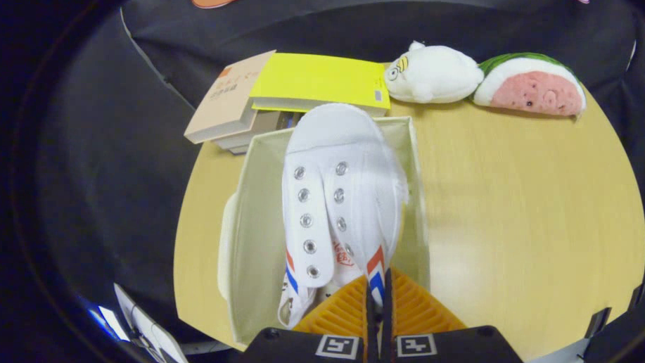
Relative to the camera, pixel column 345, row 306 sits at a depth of 9.8 cm.
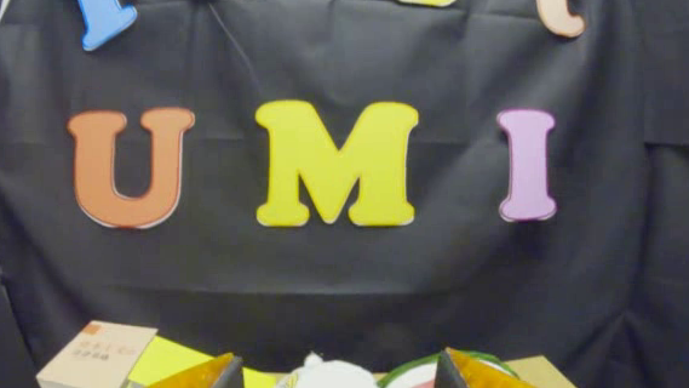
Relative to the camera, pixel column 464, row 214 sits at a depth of 74.7 cm.
